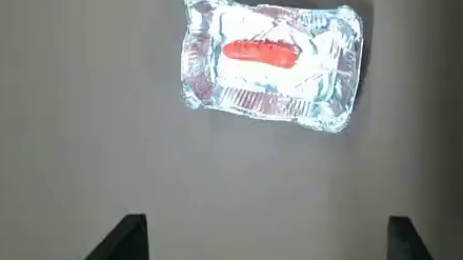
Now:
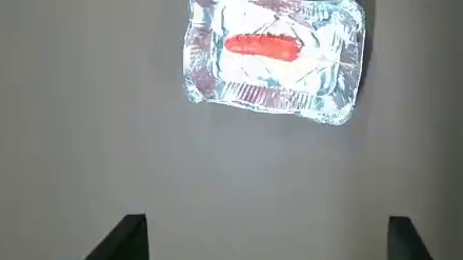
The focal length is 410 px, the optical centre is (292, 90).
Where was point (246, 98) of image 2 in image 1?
[244, 104]
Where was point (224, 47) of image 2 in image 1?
[222, 53]
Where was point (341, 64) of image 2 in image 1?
[338, 72]
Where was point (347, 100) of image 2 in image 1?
[344, 108]
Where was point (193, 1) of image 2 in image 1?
[191, 7]
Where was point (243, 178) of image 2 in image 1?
[240, 182]
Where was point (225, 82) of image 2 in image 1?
[223, 88]
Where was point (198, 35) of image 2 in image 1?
[196, 41]
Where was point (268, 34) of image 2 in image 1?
[267, 40]
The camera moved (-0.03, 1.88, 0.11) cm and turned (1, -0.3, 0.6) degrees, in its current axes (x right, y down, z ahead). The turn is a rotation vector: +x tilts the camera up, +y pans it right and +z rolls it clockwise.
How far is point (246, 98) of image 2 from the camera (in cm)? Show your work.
In image 1: (244, 104)
Lens distortion: small
Corrected for the turn = (244, 104) rotated by (-1, 0.3, -0.6) degrees = (246, 112)
Disparity in y = 112 - 98 = 14 px
Pixels from centre = 112 - 90 = 22 px
Depth = (focal length * move down - pixels from centre * move ahead) / disparity = (410 * 1.88 - 22 * 0.11) / 14 = (770.8 - 2.42) / 14 = 768.38 / 14 = 54.9 cm
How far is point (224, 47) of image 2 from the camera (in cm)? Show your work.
In image 1: (222, 53)
Lens distortion: small
Corrected for the turn = (222, 53) rotated by (-1, 0.3, -0.6) degrees = (224, 61)
Disparity in y = 61 - 47 = 14 px
Pixels from centre = 61 - 90 = -29 px
Depth = (focal length * move down - pixels from centre * move ahead) / disparity = (410 * 1.88 - (-29) * 0.11) / 14 = (770.8 - (-3.19)) / 14 = 773.99 / 14 = 55.3 cm
